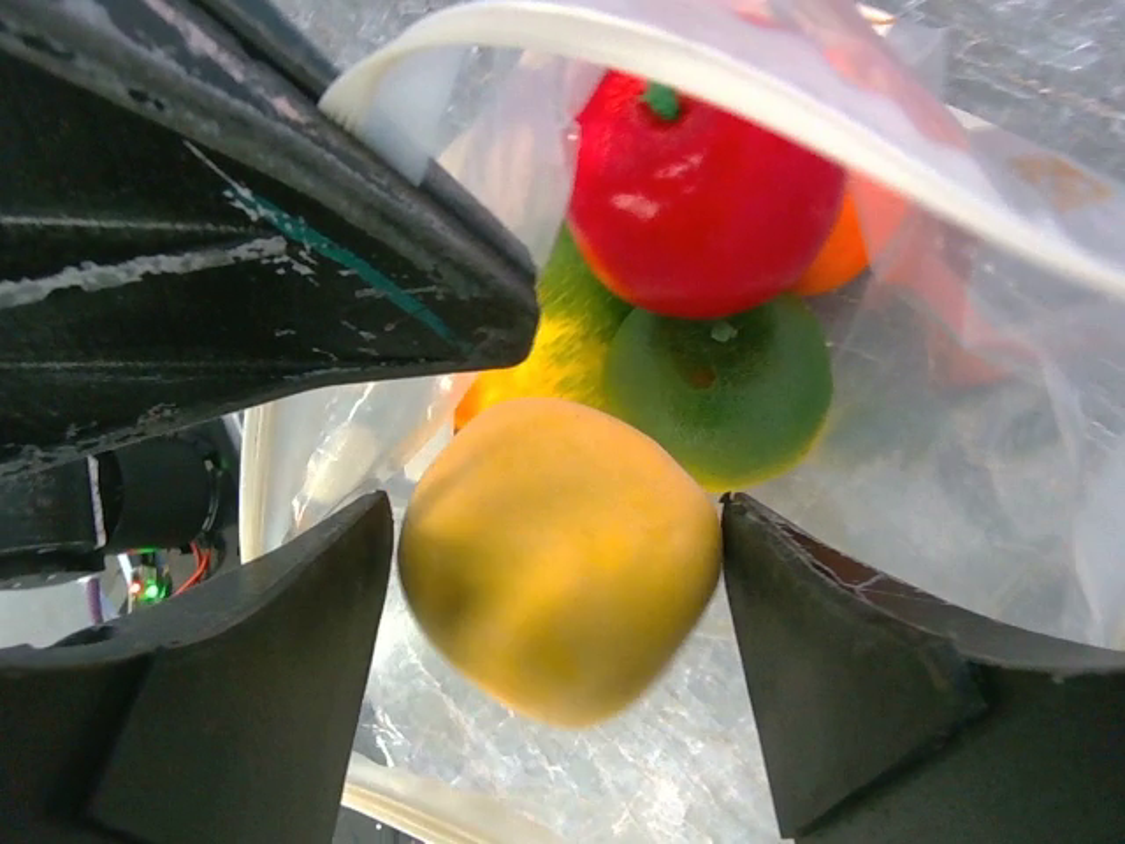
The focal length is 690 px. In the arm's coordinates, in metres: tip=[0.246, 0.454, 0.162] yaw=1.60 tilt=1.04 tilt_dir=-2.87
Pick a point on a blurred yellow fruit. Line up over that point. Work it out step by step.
Blurred yellow fruit: pixel (561, 554)
Where the gripper would land: (553, 501)
Gap right in the image ≈ 0.016 m
Gap up in the image ≈ -0.008 m
Image right, in the arm's axes = (cos(yaw), sin(yaw)) = (cos(1.60), sin(1.60)) = (-0.029, 1.000)
Image up, in the arm's axes = (-sin(yaw), cos(yaw)) = (-1.000, -0.029)
Move = gap right × image right + gap up × image up = 0.016 × (-0.029, 1.000) + (-0.008) × (-1.000, -0.029) = (0.008, 0.016) m
Target = tip + move = (0.246, 0.454) + (0.008, 0.016) = (0.254, 0.470) m
Length of the move = √(0.008² + 0.016²) = 0.018 m
Lined up to begin with (within 0.02 m)? 0.018 < 0.02, so yes
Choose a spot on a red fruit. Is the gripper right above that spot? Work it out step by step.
Red fruit: pixel (695, 196)
Where the gripper would land: (553, 501)
Gap right in the image ≈ 0.029 m
Gap up in the image ≈ 0.072 m
Image right, in the arm's axes = (cos(yaw), sin(yaw)) = (cos(1.60), sin(1.60)) = (-0.029, 1.000)
Image up, in the arm's axes = (-sin(yaw), cos(yaw)) = (-1.000, -0.029)
Move = gap right × image right + gap up × image up = 0.029 × (-0.029, 1.000) + 0.072 × (-1.000, -0.029) = (-0.073, 0.027) m
Target = tip + move = (0.246, 0.454) + (-0.073, 0.027) = (0.173, 0.481) m
Length of the move = √((-0.073)² + 0.027²) = 0.078 m
Lined up (within 0.02 m)? 0.078 ≥ 0.02, so no
